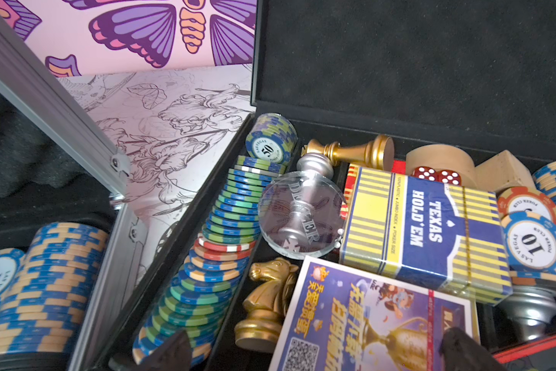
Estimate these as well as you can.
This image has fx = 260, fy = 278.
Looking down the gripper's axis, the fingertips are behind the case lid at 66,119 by 3 in.
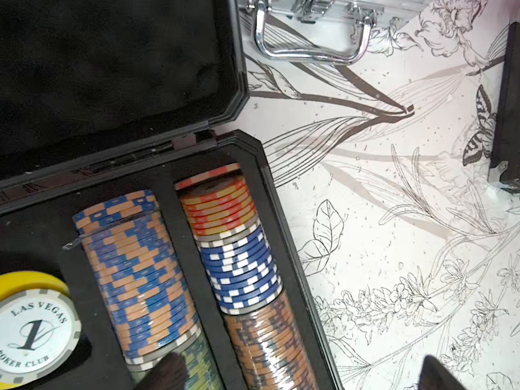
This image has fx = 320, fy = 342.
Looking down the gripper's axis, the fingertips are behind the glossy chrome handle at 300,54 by 9 in.
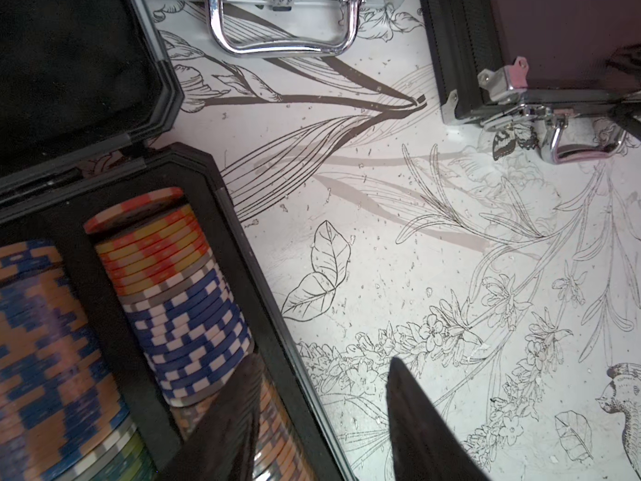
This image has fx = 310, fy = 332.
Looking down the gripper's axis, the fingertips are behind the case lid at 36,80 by 3 in.
